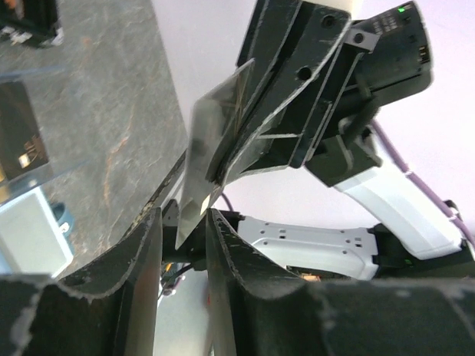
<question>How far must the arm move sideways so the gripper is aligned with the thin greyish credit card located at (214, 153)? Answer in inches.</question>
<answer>0.6 inches to the right.</answer>
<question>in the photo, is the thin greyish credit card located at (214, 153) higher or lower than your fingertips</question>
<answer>Higher.</answer>
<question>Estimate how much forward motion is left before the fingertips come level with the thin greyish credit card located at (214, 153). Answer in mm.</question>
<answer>37 millimetres.</answer>
